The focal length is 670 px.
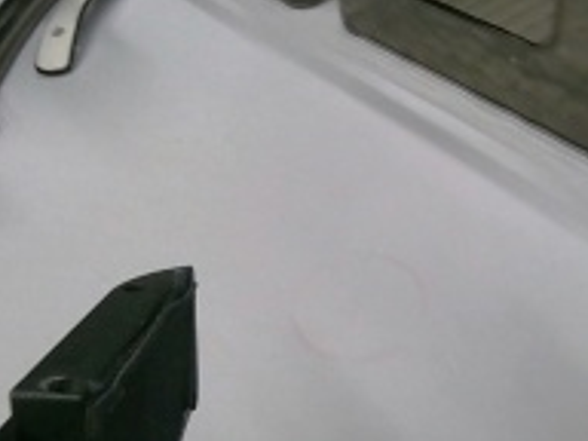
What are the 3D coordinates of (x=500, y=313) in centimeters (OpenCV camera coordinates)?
(5.8, 2.6, 18.0)

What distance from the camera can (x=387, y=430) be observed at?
0.163 meters

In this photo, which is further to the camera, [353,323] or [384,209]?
[384,209]

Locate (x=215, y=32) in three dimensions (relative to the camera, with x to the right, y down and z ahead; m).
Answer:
(-0.035, -0.086, 0.315)

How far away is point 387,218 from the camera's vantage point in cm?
21.3

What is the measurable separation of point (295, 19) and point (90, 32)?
0.334 ft

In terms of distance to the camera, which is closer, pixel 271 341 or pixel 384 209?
pixel 271 341

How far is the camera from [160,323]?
0.081m

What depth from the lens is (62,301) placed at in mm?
213

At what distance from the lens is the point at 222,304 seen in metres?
0.201

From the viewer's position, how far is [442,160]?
0.747 ft

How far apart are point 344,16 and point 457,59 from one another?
0.218 ft

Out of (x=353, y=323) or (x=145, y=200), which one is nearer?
(x=353, y=323)

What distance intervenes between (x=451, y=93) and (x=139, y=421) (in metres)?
0.207

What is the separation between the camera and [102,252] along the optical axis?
0.226 metres

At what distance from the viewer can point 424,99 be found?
0.253 m

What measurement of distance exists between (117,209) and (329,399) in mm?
110
